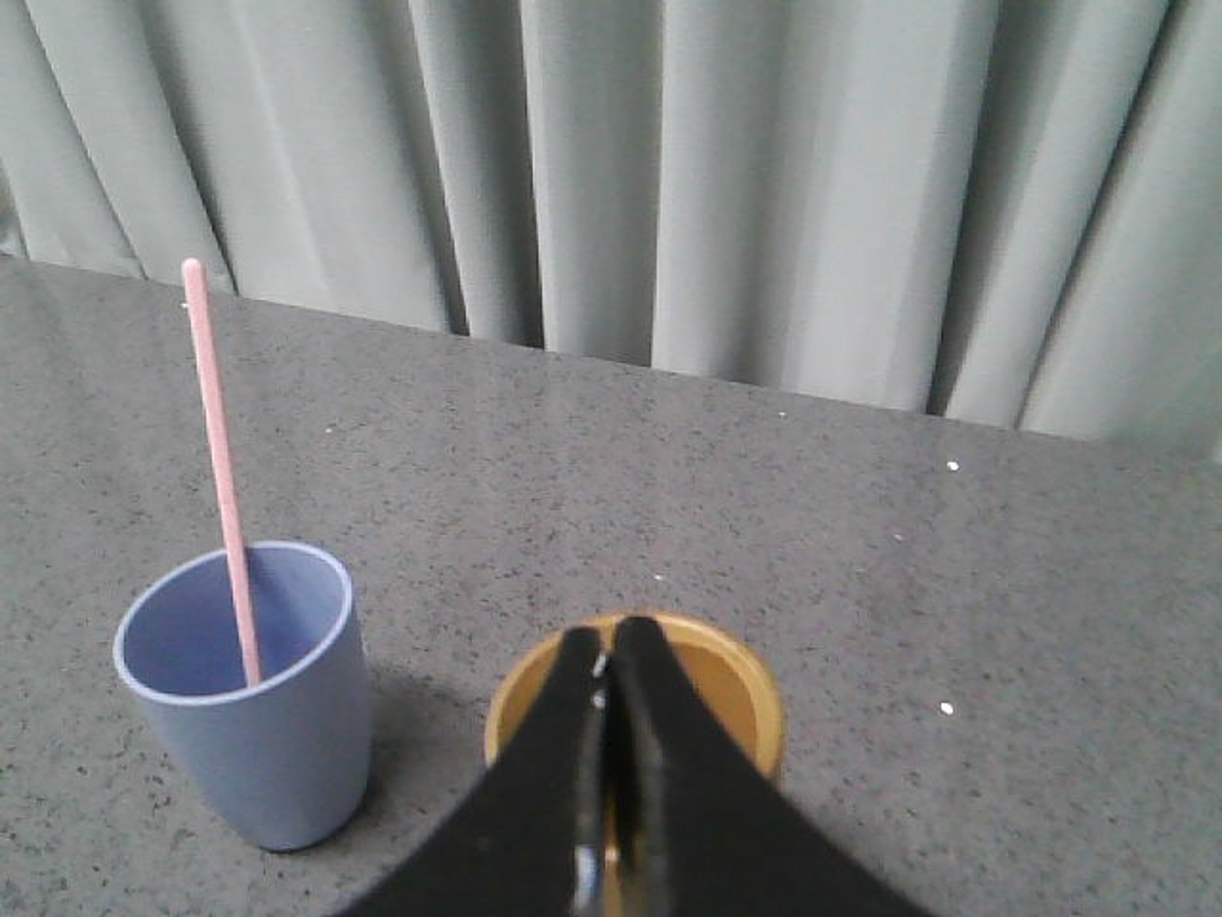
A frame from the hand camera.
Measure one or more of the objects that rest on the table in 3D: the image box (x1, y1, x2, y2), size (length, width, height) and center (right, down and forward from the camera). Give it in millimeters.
light blue cup: [113, 541, 372, 850], [75, 74, 107], [-127, 97, 355] mm

